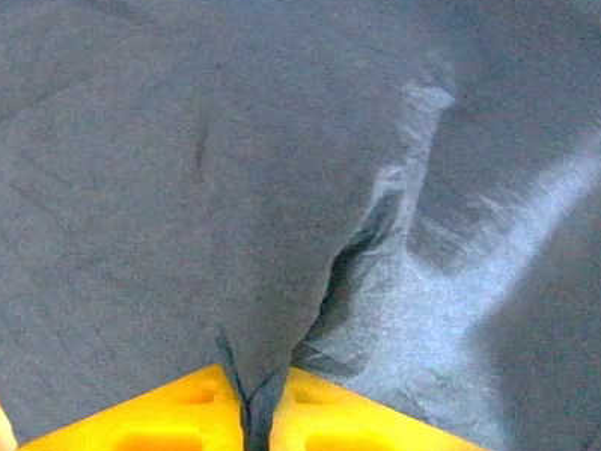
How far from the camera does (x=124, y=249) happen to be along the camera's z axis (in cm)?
11.1

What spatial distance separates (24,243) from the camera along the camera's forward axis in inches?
4.49

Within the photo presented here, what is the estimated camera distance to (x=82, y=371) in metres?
0.109

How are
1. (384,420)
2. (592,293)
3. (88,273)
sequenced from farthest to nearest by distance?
(592,293) → (88,273) → (384,420)

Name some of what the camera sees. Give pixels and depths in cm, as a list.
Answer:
- blue napkin (220, 122): 11.3 cm

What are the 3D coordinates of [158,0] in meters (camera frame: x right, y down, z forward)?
(-0.030, -0.048, 0.122)

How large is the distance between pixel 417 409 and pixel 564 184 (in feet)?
0.195

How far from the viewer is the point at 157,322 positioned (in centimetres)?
10.8

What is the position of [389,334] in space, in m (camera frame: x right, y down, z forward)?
(0.016, 0.020, 0.112)

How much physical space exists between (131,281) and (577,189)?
0.099 metres

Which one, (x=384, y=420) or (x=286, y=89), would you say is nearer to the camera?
(x=384, y=420)

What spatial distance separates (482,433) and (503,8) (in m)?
0.098

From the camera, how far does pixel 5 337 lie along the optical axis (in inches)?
4.37

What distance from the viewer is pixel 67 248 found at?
11.3 centimetres

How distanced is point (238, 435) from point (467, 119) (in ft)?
0.288

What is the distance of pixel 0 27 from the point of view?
0.405 feet

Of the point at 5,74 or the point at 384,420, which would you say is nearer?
the point at 384,420

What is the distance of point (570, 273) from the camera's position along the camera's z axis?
134mm
